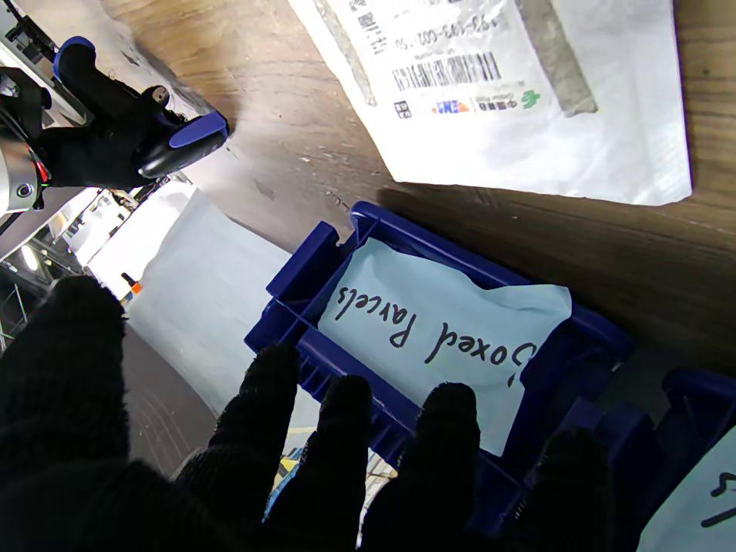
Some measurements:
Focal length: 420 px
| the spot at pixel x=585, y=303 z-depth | 0.258 m |
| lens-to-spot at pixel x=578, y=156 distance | 0.152 m |
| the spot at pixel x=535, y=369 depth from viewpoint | 0.238 m |
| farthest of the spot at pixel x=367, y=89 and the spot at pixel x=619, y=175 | the spot at pixel x=367, y=89 |
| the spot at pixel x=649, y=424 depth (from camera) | 0.222 m |
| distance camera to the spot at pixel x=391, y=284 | 0.292 m |
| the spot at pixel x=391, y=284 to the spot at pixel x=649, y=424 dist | 0.157 m |
